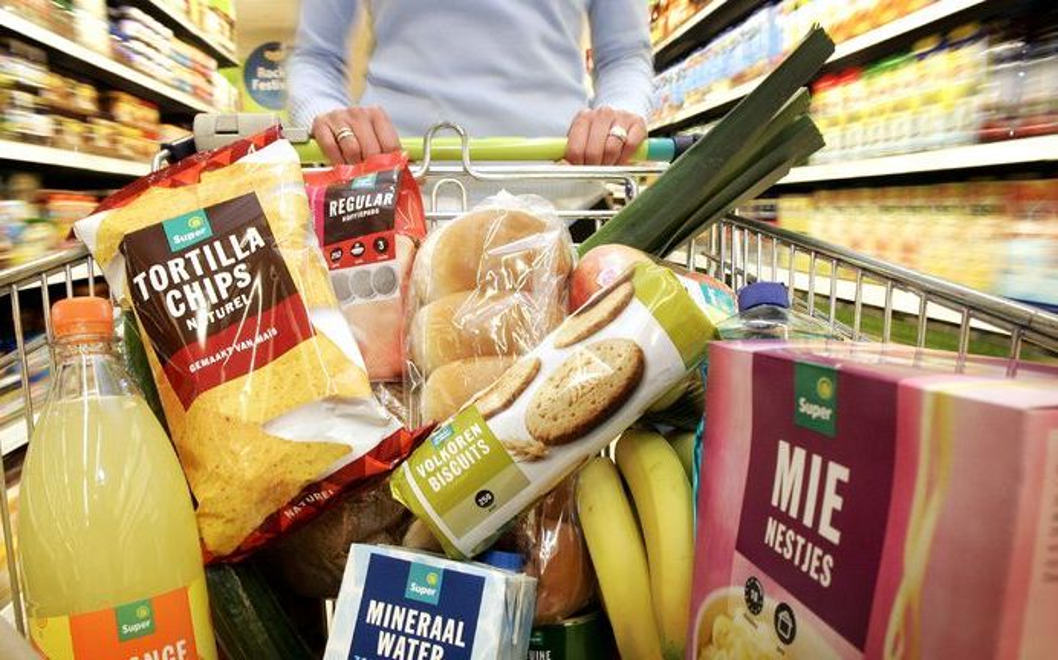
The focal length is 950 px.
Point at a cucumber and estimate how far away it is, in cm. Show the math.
Location: (139, 364)
Edges: (123, 310), (165, 431)
Apparent span = √((165 − 123)² + (431 − 310)²) = 128 px
True span ≈ 9.7 cm
Distance = focal length × true span / apparent span = 950 × 9.7 / 128 = 72.0 cm
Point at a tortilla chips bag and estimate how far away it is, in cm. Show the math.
Location: (243, 339)
Edges: (185, 159), (305, 520)
Apparent span = √((305 − 185)² + (520 − 159)²) = 380 px
True span ≈ 26.6 cm
Distance = focal length × true span / apparent span = 950 × 26.6 / 380 = 66.5 cm
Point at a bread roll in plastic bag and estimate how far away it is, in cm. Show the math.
Location: (482, 300)
Edges: (412, 419), (543, 199)
Apparent span = √((543 − 412)² + (419 − 199)²) = 256 px
True span ≈ 19.6 cm
Distance = focal length × true span / apparent span = 950 × 19.6 / 256 = 72.7 cm
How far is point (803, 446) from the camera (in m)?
0.482
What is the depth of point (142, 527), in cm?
61.6
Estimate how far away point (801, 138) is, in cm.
77.9
